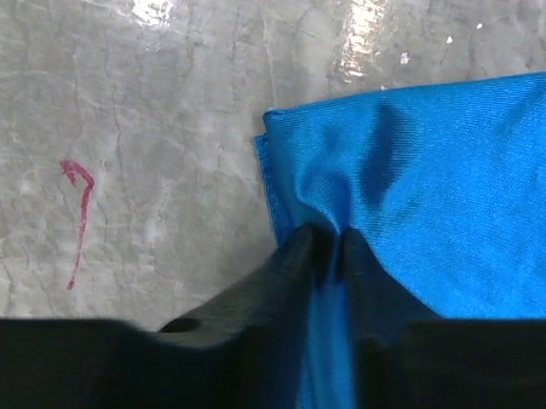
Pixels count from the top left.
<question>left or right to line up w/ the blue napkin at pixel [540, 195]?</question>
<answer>Relative to the gripper, the blue napkin is on the right.</answer>
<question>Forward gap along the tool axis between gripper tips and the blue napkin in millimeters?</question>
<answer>Looking down the gripper's axis, the fingertips are behind the blue napkin by 19 mm.</answer>
